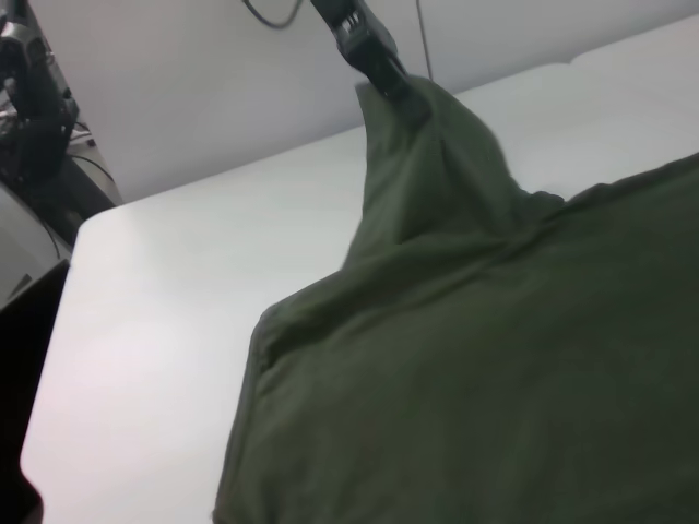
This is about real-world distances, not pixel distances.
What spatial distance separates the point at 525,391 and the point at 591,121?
0.375 m

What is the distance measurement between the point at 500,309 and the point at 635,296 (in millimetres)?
80

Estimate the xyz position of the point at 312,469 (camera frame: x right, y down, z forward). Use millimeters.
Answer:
(-23, 110, 355)

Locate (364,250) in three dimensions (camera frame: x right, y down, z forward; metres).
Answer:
(0.007, -0.011, 0.517)

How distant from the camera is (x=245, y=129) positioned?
79.3cm

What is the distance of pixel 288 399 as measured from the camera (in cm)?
40.9

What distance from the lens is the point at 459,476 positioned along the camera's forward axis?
1.074 ft

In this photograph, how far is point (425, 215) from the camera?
0.510m

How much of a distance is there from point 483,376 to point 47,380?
0.334 metres

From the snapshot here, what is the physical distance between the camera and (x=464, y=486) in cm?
32.2

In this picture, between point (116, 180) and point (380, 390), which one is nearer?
point (380, 390)

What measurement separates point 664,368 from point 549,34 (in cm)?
57.6

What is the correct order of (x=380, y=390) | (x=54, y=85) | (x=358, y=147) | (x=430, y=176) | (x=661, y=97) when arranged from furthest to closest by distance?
(x=54, y=85)
(x=358, y=147)
(x=661, y=97)
(x=430, y=176)
(x=380, y=390)

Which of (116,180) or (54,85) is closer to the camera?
(116,180)

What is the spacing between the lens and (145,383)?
47.2 centimetres

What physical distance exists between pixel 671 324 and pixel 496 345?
0.320 ft

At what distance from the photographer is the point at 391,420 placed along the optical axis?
1.215 feet

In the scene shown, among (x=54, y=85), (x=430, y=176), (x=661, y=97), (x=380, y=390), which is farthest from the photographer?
(x=54, y=85)

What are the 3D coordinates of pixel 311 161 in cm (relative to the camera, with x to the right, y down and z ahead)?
(-4.9, -11.6, 74.4)

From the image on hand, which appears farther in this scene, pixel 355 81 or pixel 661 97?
pixel 355 81

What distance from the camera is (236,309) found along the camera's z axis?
0.523 metres

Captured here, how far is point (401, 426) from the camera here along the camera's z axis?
365mm

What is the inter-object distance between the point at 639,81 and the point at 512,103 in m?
0.129
